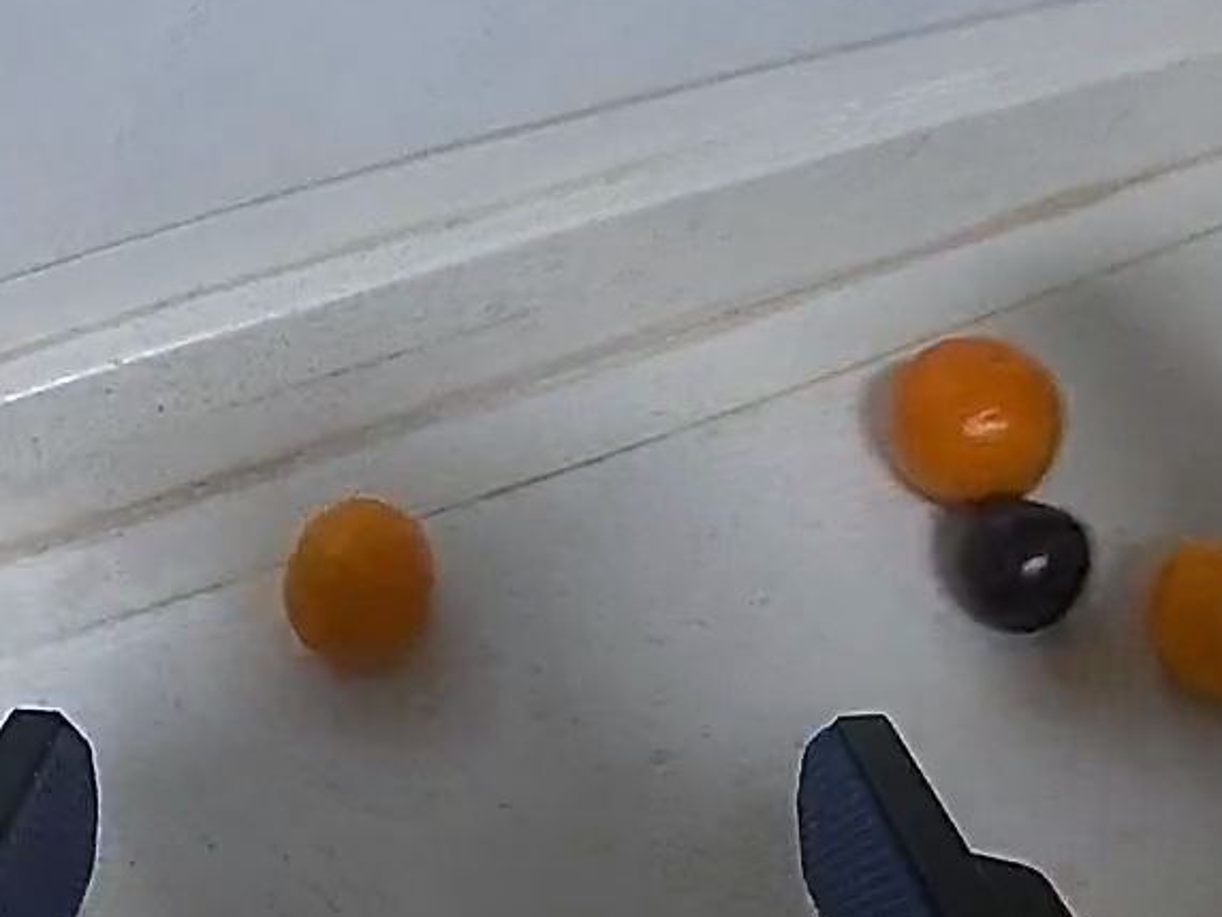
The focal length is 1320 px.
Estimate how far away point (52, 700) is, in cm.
26.4
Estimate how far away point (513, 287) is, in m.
0.30
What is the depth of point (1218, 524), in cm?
27.5
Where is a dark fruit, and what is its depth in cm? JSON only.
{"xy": [1013, 563], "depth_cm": 24.6}
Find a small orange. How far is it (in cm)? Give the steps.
Location: (359, 582)
Opposite edges: (357, 496), (357, 672)
Size in pixels = 672 - 496 = 176 px
Physical size: about 3.5 cm
Distance = focal length * physical size / size in pixels = 1320 * 3.5 / 176 = 26.2 cm
